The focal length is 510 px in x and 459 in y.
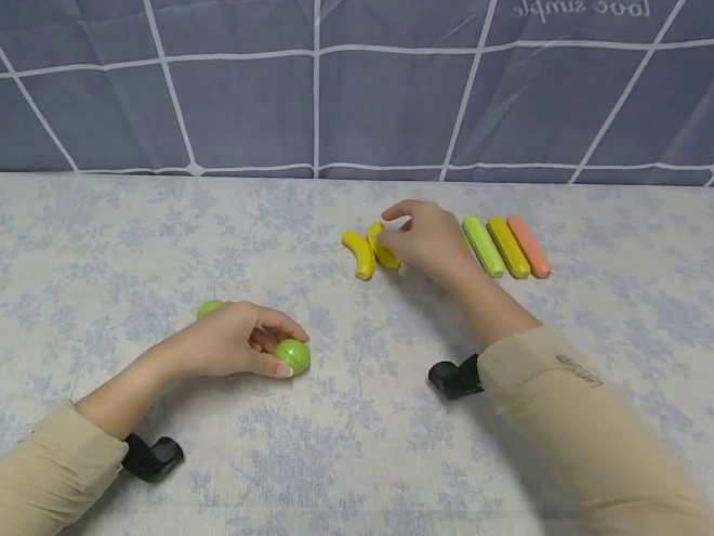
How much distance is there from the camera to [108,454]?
12.67 inches

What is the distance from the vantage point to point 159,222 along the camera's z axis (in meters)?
0.571

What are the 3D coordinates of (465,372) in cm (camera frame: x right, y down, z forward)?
(8.5, 9.5, 44.8)

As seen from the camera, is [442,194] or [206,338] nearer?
[206,338]

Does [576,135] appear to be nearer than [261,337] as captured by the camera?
No

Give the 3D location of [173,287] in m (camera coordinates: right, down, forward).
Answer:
(-0.192, 0.023, 0.516)

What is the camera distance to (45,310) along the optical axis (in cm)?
47.5

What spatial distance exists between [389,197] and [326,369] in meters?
0.258

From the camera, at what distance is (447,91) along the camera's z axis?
0.556 meters

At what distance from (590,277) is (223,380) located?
397mm

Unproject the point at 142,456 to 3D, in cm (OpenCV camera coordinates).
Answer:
(-15.9, 15.7, 36.2)

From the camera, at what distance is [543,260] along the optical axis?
0.591 meters

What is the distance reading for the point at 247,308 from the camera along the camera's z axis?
1.393 ft

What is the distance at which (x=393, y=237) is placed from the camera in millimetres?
489

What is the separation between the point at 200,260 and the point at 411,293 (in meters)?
0.229

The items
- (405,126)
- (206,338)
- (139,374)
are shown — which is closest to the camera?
(139,374)

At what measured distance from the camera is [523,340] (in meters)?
0.383

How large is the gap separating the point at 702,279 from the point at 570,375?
32.7 cm

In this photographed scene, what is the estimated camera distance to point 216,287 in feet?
1.720

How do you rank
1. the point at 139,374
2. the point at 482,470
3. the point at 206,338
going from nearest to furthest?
the point at 139,374 → the point at 206,338 → the point at 482,470

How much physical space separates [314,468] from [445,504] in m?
0.104

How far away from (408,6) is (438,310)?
31.9cm

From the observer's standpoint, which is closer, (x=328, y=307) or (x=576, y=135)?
(x=328, y=307)
